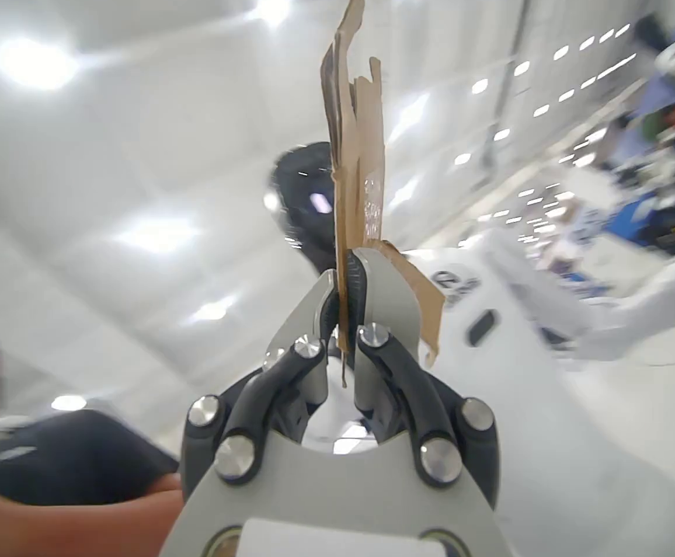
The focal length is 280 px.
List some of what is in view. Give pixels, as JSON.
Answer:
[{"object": "carton", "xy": [357, 147]}]

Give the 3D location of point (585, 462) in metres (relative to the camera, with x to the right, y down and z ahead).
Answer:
(0.302, 0.223, 0.327)

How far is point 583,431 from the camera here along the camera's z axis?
0.351 m

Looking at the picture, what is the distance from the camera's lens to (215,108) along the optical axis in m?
2.741

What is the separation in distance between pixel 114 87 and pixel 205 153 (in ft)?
3.063

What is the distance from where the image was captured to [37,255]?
2680mm

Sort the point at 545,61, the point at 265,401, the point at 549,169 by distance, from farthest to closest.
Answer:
the point at 549,169 → the point at 545,61 → the point at 265,401

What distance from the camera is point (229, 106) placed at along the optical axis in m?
2.806

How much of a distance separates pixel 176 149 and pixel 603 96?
845.7 cm

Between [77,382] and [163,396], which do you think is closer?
[77,382]

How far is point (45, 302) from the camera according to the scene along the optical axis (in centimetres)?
294.5

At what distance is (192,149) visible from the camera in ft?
9.245

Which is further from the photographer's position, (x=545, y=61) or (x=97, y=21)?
(x=545, y=61)

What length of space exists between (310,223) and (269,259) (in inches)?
132.60

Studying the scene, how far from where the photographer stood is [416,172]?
216.86 inches

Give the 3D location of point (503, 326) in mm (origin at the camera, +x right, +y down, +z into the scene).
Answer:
(229, 65, 383)

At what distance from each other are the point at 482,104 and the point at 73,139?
614.8 centimetres

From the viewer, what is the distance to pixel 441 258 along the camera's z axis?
434 millimetres
